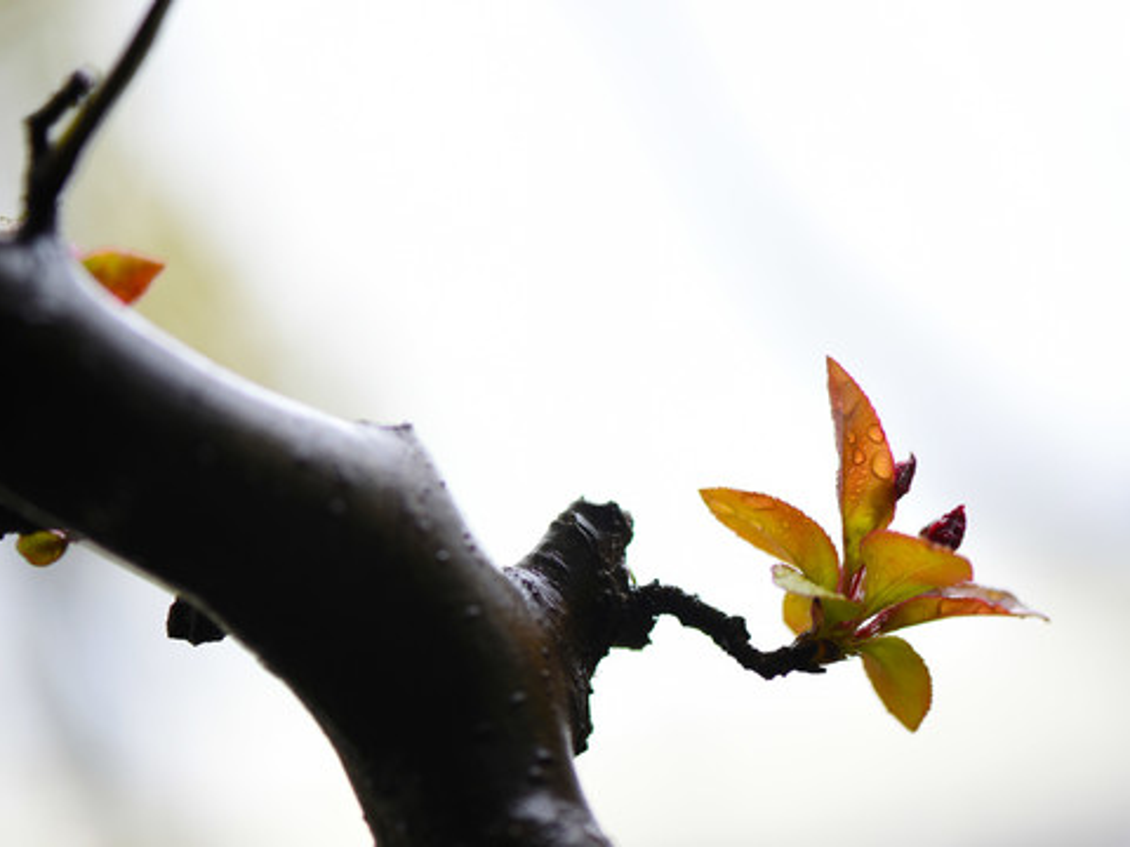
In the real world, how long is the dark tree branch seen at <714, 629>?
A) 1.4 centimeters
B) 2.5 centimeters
B)
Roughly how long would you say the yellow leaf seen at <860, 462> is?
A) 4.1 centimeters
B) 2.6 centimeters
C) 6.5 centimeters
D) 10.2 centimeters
B)
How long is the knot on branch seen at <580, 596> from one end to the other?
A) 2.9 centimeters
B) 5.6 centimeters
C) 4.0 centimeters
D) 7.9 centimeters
A)
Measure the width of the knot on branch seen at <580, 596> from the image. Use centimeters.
1.3 centimeters
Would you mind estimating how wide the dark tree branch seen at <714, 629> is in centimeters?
0.4 centimeters
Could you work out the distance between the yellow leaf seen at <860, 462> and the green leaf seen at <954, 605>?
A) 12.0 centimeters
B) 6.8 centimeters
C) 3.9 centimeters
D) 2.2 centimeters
D)
